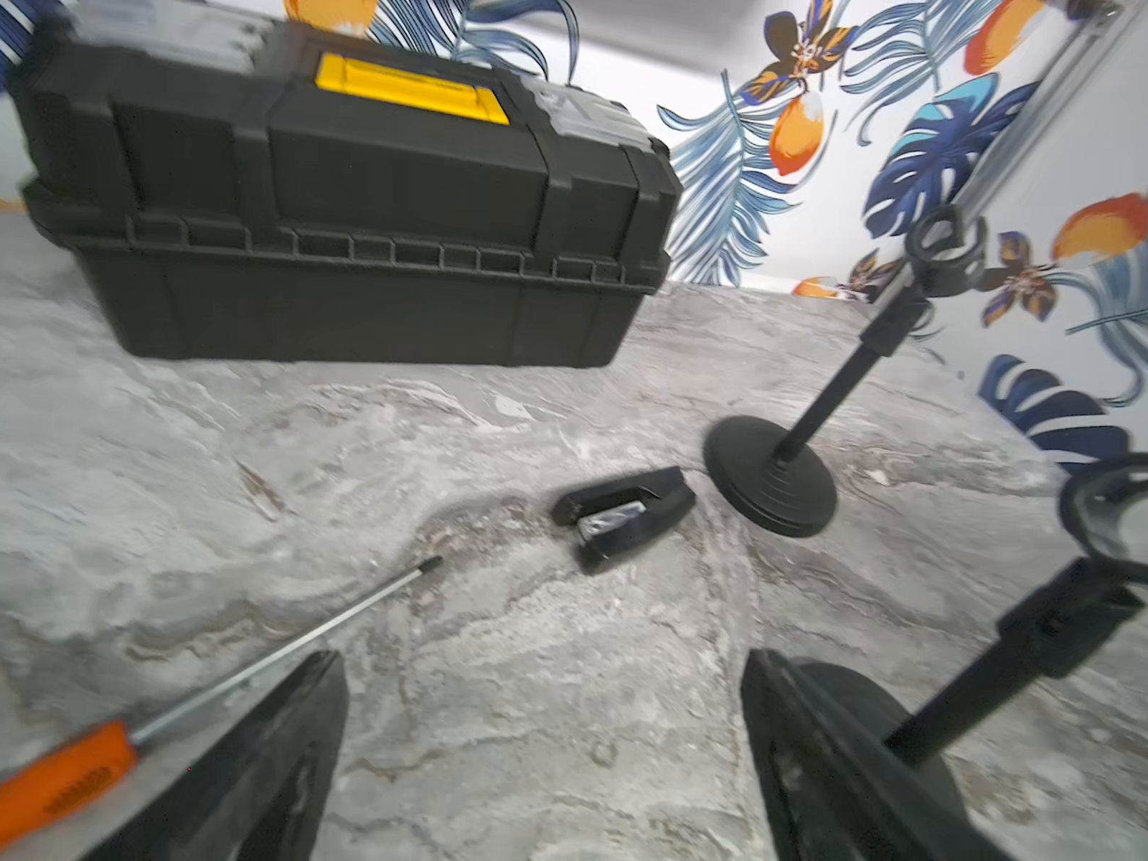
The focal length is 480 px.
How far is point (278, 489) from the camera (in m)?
0.297
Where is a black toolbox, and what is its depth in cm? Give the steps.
Position in the image: (303, 192)
Edge pixels: (36, 177), (680, 190)
Apparent span = √((680 − 36)² + (190 − 177)²) = 644 px
Real span ≈ 36.3 cm
Distance from the camera = focal length × real span / apparent span = 480 × 36.3 / 644 = 27.1 cm
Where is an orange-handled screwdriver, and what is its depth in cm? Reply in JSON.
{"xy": [102, 751], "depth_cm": 19.0}
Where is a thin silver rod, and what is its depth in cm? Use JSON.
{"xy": [427, 566], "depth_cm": 28.5}
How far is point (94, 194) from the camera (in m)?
0.244
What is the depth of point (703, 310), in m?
0.610
